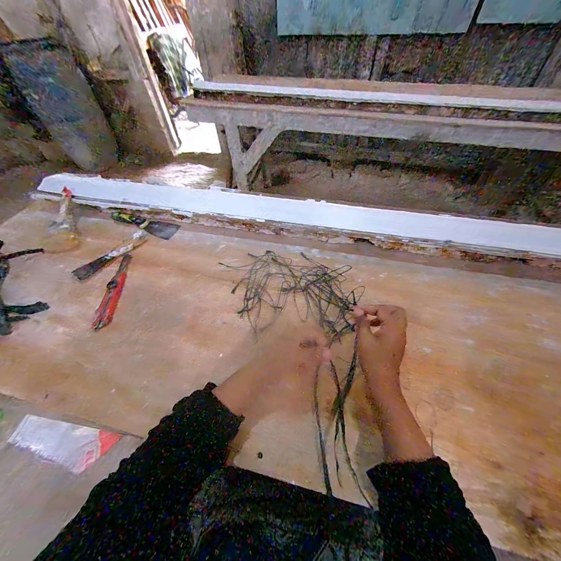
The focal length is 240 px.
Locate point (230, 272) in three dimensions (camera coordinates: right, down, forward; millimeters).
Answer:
(-111, -17, 534)

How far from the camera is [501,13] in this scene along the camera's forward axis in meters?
1.351

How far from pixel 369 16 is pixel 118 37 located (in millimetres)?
1835

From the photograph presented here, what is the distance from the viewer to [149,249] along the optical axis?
22.87 inches

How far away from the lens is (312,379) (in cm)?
38.7

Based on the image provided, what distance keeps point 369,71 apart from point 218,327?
7.010ft

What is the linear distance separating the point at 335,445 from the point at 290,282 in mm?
292

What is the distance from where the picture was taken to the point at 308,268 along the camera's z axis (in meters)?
0.532

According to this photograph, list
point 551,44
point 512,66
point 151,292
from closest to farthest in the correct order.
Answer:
point 151,292 < point 551,44 < point 512,66

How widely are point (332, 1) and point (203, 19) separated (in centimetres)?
81.9

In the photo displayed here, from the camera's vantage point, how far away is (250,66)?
1698mm

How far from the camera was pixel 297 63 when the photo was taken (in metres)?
1.715

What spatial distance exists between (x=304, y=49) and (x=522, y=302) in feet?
6.739

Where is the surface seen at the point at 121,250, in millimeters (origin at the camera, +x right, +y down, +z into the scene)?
(-376, -71, 565)

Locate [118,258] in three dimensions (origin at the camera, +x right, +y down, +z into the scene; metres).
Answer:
(-0.376, -0.050, 0.557)

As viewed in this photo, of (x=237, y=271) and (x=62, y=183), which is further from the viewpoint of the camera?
(x=62, y=183)

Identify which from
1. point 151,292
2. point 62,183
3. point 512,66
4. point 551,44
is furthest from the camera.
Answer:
point 512,66

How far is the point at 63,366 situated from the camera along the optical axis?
0.421 metres

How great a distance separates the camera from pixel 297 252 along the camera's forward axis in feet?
1.866

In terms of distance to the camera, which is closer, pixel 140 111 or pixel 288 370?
pixel 288 370

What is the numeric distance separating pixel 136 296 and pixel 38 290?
212 millimetres

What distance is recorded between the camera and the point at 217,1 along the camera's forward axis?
4.588 ft

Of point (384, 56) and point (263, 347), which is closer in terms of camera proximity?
point (263, 347)
